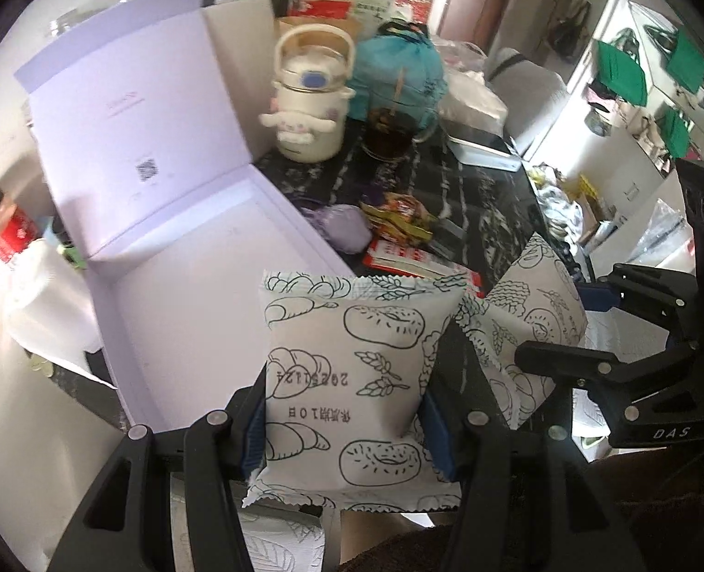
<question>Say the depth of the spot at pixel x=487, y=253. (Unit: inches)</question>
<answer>~14.1 inches</answer>
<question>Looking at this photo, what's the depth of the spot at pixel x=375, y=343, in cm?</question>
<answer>~8.8 centimetres</answer>
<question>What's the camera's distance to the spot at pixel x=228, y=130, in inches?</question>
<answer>~10.2 inches</answer>
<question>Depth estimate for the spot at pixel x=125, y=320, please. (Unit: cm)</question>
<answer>~23.7 centimetres</answer>
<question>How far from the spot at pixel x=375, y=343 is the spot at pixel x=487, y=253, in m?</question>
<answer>~0.329 metres</answer>
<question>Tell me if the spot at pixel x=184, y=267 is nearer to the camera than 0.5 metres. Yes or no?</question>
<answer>yes</answer>
